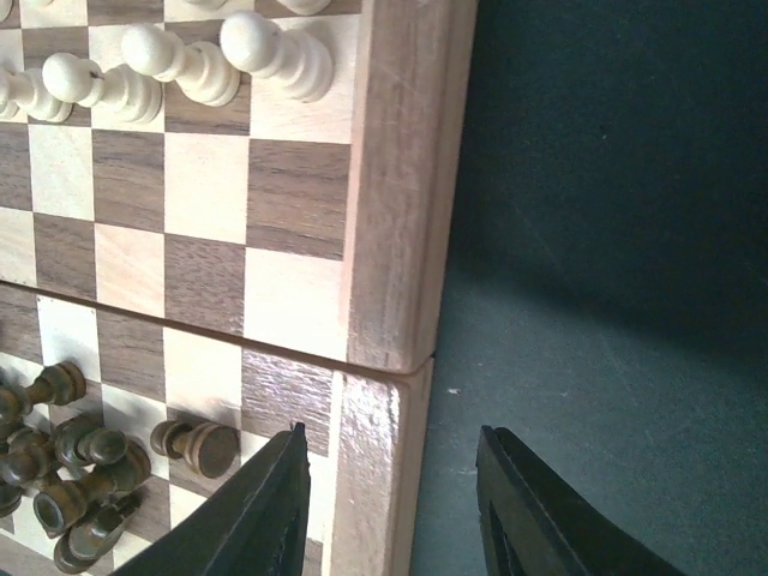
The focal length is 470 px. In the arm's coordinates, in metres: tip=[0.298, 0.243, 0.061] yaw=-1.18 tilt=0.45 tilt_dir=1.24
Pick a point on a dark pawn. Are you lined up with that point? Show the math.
Dark pawn: at (207, 447)
Going straight down, the gripper lands at: (450, 370)
Error right in the image ≈ -0.065 m
Error up in the image ≈ -0.020 m
Image right, in the arm's axes = (cos(yaw), sin(yaw)) = (cos(-1.18), sin(-1.18)) = (0.381, -0.925)
Image up, in the arm's axes = (-sin(yaw), cos(yaw)) = (0.925, 0.381)
Move = error right × image right + error up × image up = -0.065 × (0.381, -0.925) + (-0.020) × (0.925, 0.381) = (-0.043, 0.053) m
Goal = tip + move = (0.298, 0.243) + (-0.043, 0.053) = (0.255, 0.296) m
Distance to move = √((-0.043)² + 0.053²) = 0.068 m
Lined up (within 0.02 m)? 0.068 ≥ 0.02, so no
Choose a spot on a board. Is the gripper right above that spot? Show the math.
Board: at (150, 372)
Going straight down, the gripper lands at: (450, 370)
Error right in the image ≈ -0.096 m
Error up in the image ≈ -0.004 m
Image right, in the arm's axes = (cos(yaw), sin(yaw)) = (cos(-1.18), sin(-1.18)) = (0.381, -0.925)
Image up, in the arm's axes = (-sin(yaw), cos(yaw)) = (0.925, 0.381)
Move = error right × image right + error up × image up = -0.096 × (0.381, -0.925) + (-0.004) × (0.925, 0.381) = (-0.040, 0.087) m
Goal = tip + move = (0.298, 0.243) + (-0.040, 0.087) = (0.258, 0.330) m
Distance to move = √((-0.040)² + 0.087²) = 0.096 m
Lined up (within 0.02 m)? 0.096 ≥ 0.02, so no
